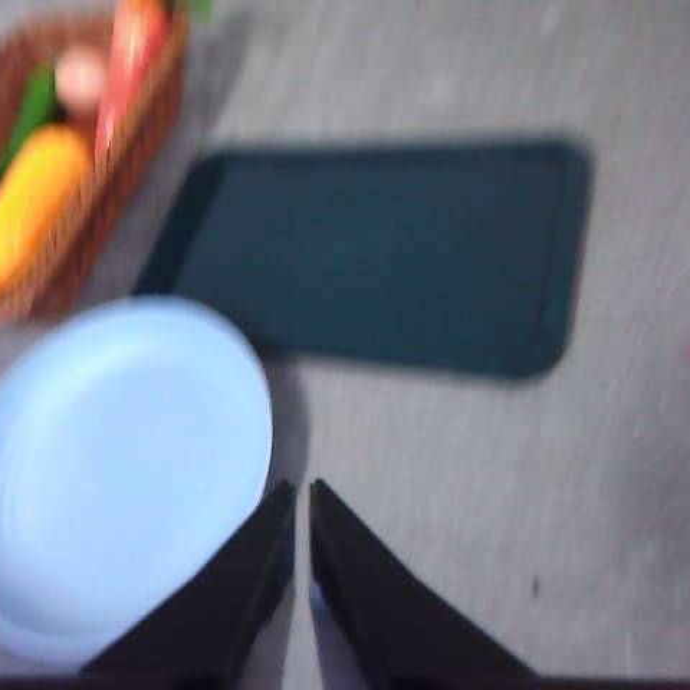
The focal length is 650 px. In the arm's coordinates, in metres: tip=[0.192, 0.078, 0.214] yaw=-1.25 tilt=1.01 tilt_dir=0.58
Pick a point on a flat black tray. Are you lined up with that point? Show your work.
Flat black tray: pixel (388, 252)
Going straight down, the gripper lands at: (471, 654)
Error right in the picture ≈ -0.015 m
Error up in the picture ≈ 0.211 m
Picture right, in the arm's axes = (cos(yaw), sin(yaw)) = (cos(-1.25), sin(-1.25)) = (0.315, -0.949)
Picture up, in the arm's axes = (-sin(yaw), cos(yaw)) = (0.949, 0.315)
Move = error right × picture right + error up × picture up = -0.015 × (0.315, -0.949) + 0.211 × (0.949, 0.315) = (0.196, 0.081) m
Goal = tip + move = (0.192, 0.078) + (0.196, 0.081) = (0.388, 0.159) m
Length of the move = √(0.196² + 0.081²) = 0.212 m
Lined up (within 0.02 m)? 0.212 ≥ 0.02, so no
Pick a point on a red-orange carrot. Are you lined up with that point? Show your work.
Red-orange carrot: pixel (132, 58)
Going straight down, the gripper lands at: (471, 654)
Error right in the picture ≈ -0.167 m
Error up in the picture ≈ 0.374 m
Picture right, in the arm's axes = (cos(yaw), sin(yaw)) = (cos(-1.25), sin(-1.25)) = (0.315, -0.949)
Picture up, in the arm's axes = (-sin(yaw), cos(yaw)) = (0.949, 0.315)
Move = error right × picture right + error up × picture up = -0.167 × (0.315, -0.949) + 0.374 × (0.949, 0.315) = (0.302, 0.276) m
Goal = tip + move = (0.192, 0.078) + (0.302, 0.276) = (0.494, 0.354) m
Length of the move = √(0.302² + 0.276²) = 0.409 m
Lined up (within 0.02 m)? 0.409 ≥ 0.02, so no
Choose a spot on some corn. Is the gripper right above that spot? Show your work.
Corn: pixel (26, 212)
Going straight down, the gripper lands at: (471, 654)
Error right in the picture ≈ -0.236 m
Error up in the picture ≈ 0.261 m
Picture right, in the arm's axes = (cos(yaw), sin(yaw)) = (cos(-1.25), sin(-1.25)) = (0.315, -0.949)
Picture up, in the arm's axes = (-sin(yaw), cos(yaw)) = (0.949, 0.315)
Move = error right × picture right + error up × picture up = -0.236 × (0.315, -0.949) + 0.261 × (0.949, 0.315) = (0.173, 0.306) m
Goal = tip + move = (0.192, 0.078) + (0.173, 0.306) = (0.365, 0.384) m
Length of the move = √(0.173² + 0.306²) = 0.352 m
Lined up (within 0.02 m)? 0.352 ≥ 0.02, so no
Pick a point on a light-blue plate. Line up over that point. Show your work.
Light-blue plate: pixel (108, 467)
Going straight down, the gripper lands at: (471, 654)
Error right in the picture ≈ -0.192 m
Error up in the picture ≈ 0.105 m
Picture right, in the arm's axes = (cos(yaw), sin(yaw)) = (cos(-1.25), sin(-1.25)) = (0.315, -0.949)
Picture up, in the arm's axes = (-sin(yaw), cos(yaw)) = (0.949, 0.315)
Move = error right × picture right + error up × picture up = -0.192 × (0.315, -0.949) + 0.105 × (0.949, 0.315) = (0.039, 0.215) m
Goal = tip + move = (0.192, 0.078) + (0.039, 0.215) = (0.231, 0.293) m
Length of the move = √(0.039² + 0.215²) = 0.219 m
Lined up already (within 0.02 m)? 0.219 ≥ 0.02, so no
